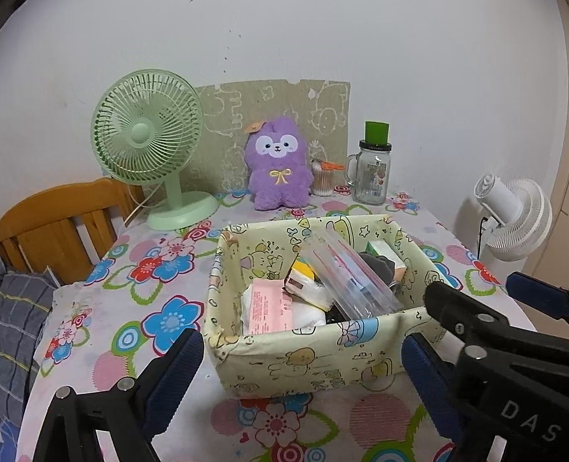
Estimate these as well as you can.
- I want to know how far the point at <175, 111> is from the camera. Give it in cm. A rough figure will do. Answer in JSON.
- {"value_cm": 37}
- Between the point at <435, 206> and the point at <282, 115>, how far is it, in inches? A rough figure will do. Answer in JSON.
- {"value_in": 22}
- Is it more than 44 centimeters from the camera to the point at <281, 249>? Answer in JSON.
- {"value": false}
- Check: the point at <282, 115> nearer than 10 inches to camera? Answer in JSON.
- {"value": false}
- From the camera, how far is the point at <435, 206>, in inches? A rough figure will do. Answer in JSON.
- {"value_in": 29}
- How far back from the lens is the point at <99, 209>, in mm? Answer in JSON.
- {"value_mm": 601}
